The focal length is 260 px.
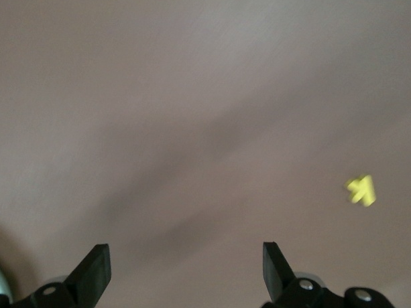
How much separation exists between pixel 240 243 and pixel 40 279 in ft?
0.769

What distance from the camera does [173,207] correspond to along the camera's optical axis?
283 millimetres

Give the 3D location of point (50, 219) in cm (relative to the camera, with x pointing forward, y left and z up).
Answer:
(28.0, 17.0, -7.2)

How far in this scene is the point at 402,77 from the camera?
10.28 inches

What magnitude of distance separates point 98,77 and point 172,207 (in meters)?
0.152

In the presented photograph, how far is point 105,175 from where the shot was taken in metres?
0.272

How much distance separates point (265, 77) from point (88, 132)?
0.609 ft

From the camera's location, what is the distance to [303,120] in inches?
10.52

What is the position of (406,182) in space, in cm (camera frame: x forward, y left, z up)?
(28.9, -22.5, -3.2)

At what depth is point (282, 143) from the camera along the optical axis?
0.892ft

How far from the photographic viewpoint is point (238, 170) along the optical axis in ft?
0.907

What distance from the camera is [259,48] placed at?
24.9 cm

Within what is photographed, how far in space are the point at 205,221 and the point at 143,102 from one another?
144 millimetres

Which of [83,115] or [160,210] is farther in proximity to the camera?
[160,210]

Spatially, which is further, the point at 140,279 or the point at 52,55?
the point at 140,279

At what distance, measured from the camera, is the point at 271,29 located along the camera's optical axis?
0.805 feet

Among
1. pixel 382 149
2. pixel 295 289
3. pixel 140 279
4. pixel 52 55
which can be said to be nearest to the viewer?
pixel 295 289

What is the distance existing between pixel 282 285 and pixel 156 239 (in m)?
0.202

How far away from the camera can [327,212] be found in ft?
0.960

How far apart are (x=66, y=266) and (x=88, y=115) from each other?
0.578ft

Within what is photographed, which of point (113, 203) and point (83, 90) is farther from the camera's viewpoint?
point (113, 203)

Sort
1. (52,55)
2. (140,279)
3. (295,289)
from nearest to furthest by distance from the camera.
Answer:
(295,289) < (52,55) < (140,279)

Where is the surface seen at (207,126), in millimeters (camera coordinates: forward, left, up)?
(264, -2, 28)
